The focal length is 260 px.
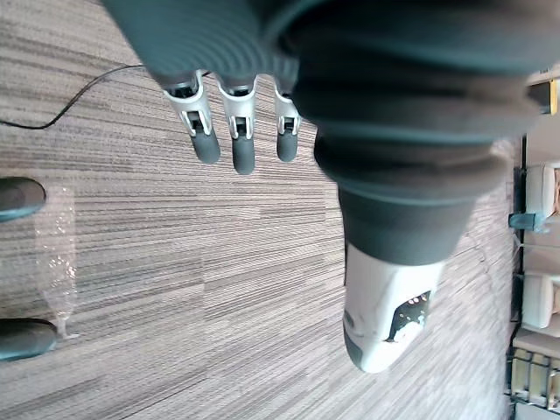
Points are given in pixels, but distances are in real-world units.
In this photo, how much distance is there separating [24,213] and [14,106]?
0.186 metres

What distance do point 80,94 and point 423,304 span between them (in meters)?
0.661

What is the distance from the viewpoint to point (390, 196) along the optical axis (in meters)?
0.063

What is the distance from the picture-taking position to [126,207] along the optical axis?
0.565 m

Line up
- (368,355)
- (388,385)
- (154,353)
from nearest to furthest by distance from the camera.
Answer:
(368,355) < (154,353) < (388,385)

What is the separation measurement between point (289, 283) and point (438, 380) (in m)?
1.598

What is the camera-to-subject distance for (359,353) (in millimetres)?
100

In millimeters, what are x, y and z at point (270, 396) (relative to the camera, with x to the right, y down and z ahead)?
(-46, 553, 807)

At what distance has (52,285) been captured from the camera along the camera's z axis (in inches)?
19.42

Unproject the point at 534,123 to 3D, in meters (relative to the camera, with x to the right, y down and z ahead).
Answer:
(0.059, -0.022, 0.062)

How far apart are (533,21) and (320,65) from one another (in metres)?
0.040

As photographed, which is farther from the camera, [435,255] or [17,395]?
[17,395]

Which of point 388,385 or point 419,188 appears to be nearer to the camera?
point 419,188

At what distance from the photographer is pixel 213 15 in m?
0.066

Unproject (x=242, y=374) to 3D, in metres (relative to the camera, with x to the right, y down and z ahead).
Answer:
(-0.122, 0.445, 0.744)

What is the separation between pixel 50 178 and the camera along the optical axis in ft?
1.603

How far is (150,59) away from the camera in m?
0.083

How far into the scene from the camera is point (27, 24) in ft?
1.460

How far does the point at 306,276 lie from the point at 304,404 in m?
0.436

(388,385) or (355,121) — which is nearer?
(355,121)

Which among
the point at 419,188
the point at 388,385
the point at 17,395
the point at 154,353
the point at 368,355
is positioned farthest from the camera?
the point at 388,385

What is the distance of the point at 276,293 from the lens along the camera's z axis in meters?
0.816
